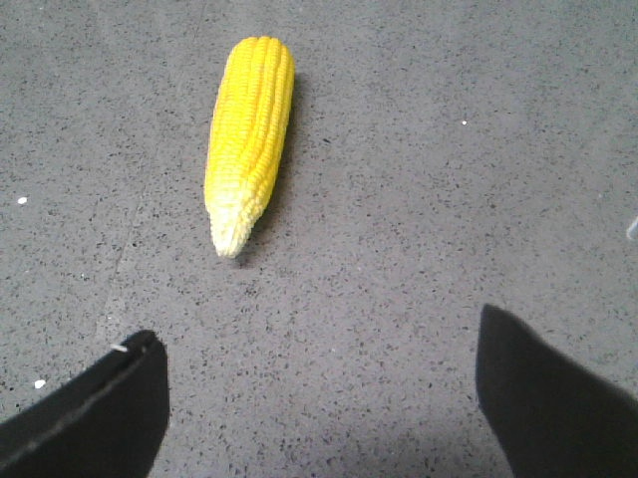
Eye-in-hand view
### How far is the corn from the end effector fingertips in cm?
about 22.1 cm

